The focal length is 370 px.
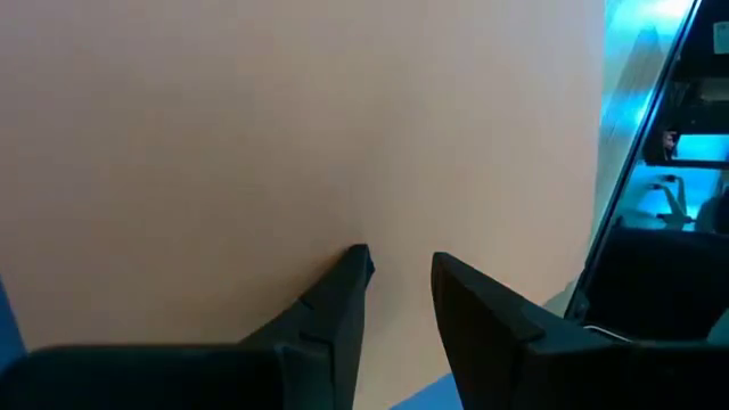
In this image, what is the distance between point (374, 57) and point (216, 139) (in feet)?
0.17

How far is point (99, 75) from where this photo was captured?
7.3 cm

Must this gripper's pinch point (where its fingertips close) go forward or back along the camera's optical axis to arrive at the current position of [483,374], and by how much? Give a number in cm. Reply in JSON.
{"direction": "back", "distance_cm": 3.9}

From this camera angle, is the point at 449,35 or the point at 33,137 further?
the point at 449,35

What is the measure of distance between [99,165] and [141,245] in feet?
0.06

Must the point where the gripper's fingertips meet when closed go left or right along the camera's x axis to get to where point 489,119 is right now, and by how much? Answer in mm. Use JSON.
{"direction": "right", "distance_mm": 39}

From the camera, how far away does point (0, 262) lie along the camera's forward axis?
69mm

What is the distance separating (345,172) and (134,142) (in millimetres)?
55

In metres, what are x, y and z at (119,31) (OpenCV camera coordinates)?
(-0.050, -0.036, 0.074)

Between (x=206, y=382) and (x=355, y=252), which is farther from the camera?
(x=355, y=252)

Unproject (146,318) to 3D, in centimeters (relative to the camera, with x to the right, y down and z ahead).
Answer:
(-5.1, 2.5, 8.5)

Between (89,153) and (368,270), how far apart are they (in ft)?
0.25

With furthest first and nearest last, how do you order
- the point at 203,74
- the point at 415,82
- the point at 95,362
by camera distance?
the point at 415,82 → the point at 203,74 → the point at 95,362

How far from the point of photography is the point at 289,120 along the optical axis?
0.10 metres

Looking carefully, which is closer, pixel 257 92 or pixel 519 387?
pixel 519 387

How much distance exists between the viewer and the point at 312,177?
0.10m

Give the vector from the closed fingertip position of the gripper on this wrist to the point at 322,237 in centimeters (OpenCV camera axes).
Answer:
(-2.3, -1.0, 0.2)

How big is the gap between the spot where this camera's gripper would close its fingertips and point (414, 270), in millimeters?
28

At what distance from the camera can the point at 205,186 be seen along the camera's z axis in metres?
0.09

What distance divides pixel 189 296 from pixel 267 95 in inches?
2.12

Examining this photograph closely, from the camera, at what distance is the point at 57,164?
0.235 ft

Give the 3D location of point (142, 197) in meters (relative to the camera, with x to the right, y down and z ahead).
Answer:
(-0.050, -0.002, 0.081)

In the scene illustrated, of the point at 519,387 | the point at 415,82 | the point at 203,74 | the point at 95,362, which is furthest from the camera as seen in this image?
the point at 415,82

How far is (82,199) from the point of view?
7.5 centimetres

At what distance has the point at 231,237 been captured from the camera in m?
0.09

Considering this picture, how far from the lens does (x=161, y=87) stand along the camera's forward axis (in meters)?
0.08

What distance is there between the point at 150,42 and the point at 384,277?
0.307 feet
